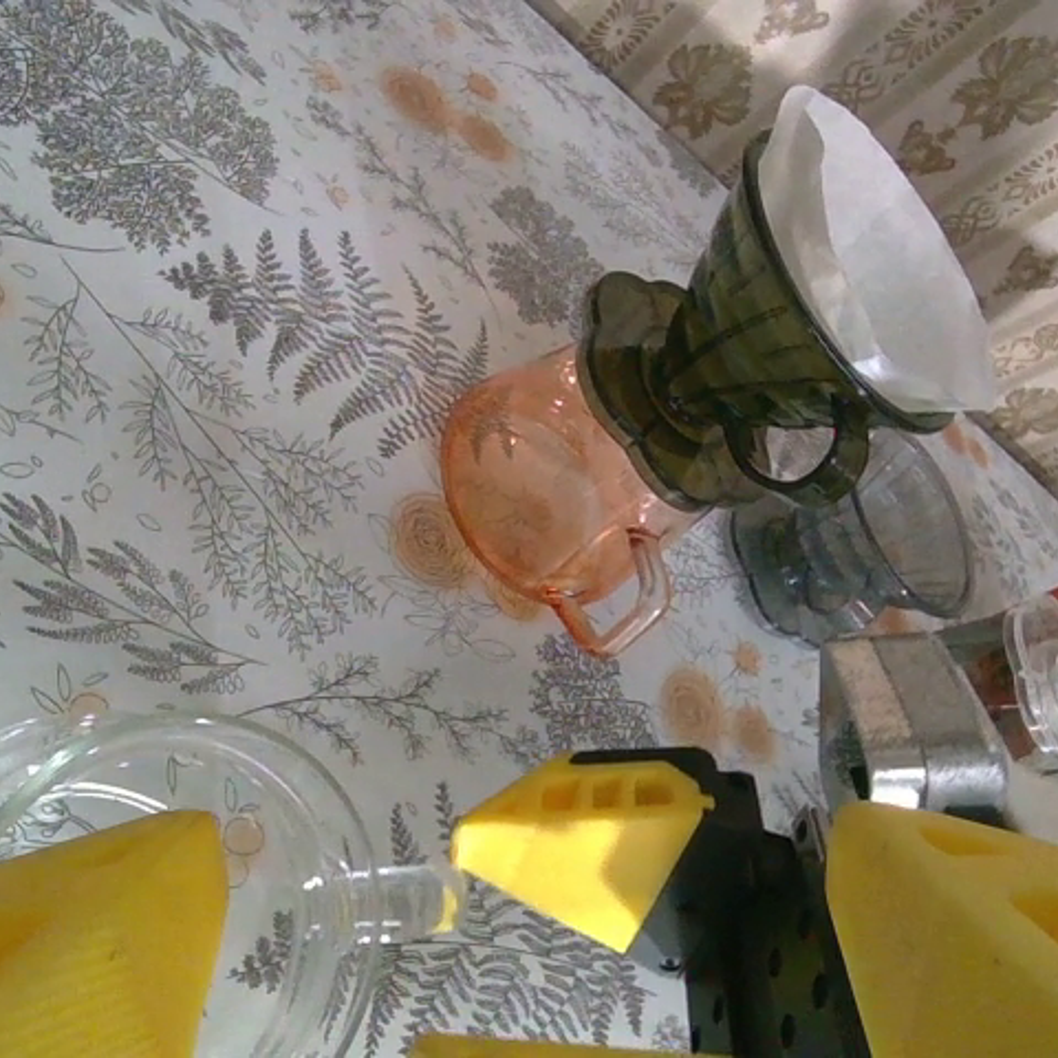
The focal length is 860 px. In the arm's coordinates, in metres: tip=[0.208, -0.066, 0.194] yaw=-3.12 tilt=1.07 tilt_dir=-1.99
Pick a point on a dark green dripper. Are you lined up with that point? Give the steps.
Dark green dripper: at (768, 331)
Spot straight below the gripper: (96, 915)
Error right in the picture: about 0.110 m
Error up in the picture: about 0.143 m
Picture right, in the arm's axes = (cos(yaw), sin(yaw)) = (cos(-3.12), sin(-3.12)) = (-1.000, -0.022)
Picture up, in the arm's axes = (-sin(yaw), cos(yaw)) = (0.022, -1.000)
Move = error right * picture right + error up * picture up = 0.110 * (-1.000, -0.022) + 0.143 * (0.022, -1.000) = (-0.107, -0.145) m
Target = tip + move = (0.208, -0.066) + (-0.107, -0.145) = (0.101, -0.211) m
Length of the move = sqrt((-0.107)^2 + (-0.145)^2) = 0.180 m
Lined up (within 0.02 m)? 0.180 >= 0.02, so no
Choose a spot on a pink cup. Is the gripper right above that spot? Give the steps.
Pink cup: at (558, 497)
Spot straight below the gripper: (96, 915)
Error right in the picture: about 0.162 m
Error up in the picture: about 0.175 m
Picture right, in the arm's axes = (cos(yaw), sin(yaw)) = (cos(-3.12), sin(-3.12)) = (-1.000, -0.022)
Picture up, in the arm's axes = (-sin(yaw), cos(yaw)) = (0.022, -1.000)
Move = error right * picture right + error up * picture up = 0.162 * (-1.000, -0.022) + 0.175 * (0.022, -1.000) = (-0.158, -0.179) m
Target = tip + move = (0.208, -0.066) + (-0.158, -0.179) = (0.050, -0.245) m
Length of the move = sqrt((-0.158)^2 + (-0.179)^2) = 0.239 m
Lined up (within 0.02 m)? 0.239 >= 0.02, so no
